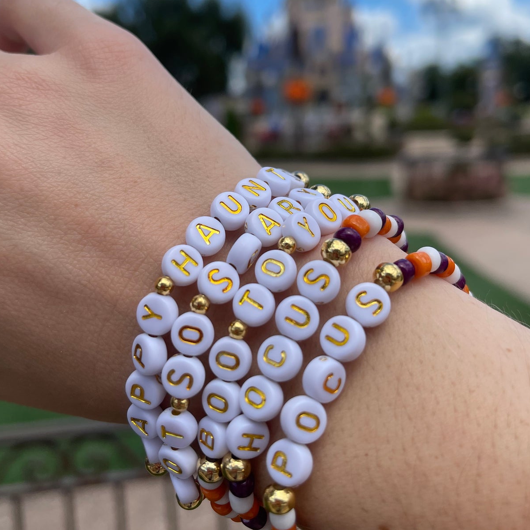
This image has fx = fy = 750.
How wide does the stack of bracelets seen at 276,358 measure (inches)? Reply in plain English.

The true width of the stack of bracelets seen at 276,358 is 1.3 inches.

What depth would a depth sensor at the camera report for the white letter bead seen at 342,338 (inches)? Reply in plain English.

The white letter bead seen at 342,338 appears at a camera distance of 4.6 inches.

